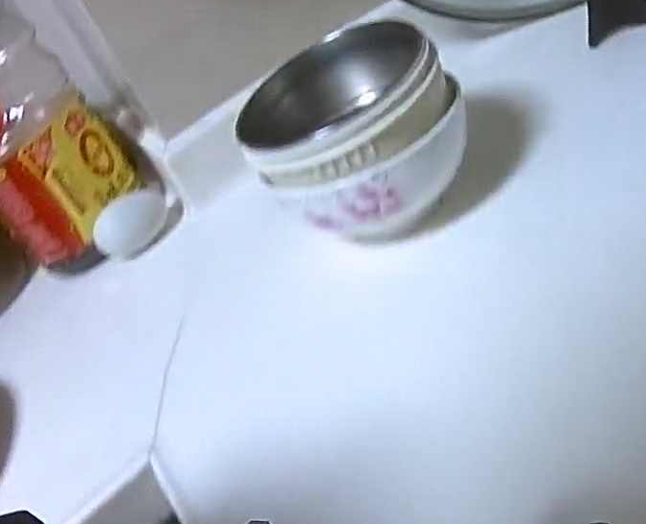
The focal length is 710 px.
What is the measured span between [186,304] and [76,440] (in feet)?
0.372

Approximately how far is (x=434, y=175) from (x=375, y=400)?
0.121 m

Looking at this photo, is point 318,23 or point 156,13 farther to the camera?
point 318,23

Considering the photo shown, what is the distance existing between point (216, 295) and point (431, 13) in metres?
0.310

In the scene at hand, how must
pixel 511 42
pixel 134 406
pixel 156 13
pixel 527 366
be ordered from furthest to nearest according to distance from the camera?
pixel 511 42 → pixel 156 13 → pixel 134 406 → pixel 527 366

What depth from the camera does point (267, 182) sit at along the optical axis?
0.386 metres

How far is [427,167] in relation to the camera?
36.2 cm

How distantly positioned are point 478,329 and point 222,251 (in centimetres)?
22.1

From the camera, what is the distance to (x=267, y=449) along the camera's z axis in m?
0.332

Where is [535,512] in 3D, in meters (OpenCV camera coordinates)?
(0.077, 0.092, 0.245)

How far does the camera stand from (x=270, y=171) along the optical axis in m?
0.372

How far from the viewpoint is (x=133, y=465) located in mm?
368

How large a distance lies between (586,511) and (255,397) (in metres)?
0.184

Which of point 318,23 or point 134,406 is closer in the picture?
point 134,406

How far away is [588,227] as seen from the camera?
350mm

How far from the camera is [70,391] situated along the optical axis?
0.456 metres

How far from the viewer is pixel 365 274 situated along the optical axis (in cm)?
40.0

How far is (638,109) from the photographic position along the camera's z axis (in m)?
0.413

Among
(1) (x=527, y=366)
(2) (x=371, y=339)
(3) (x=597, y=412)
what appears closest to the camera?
(3) (x=597, y=412)

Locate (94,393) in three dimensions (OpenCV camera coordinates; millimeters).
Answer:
(-147, 80, 439)

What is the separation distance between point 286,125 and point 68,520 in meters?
0.256

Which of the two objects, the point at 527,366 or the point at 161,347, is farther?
the point at 161,347

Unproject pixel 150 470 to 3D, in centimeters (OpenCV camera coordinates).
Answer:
(-9.4, 10.8, 36.5)
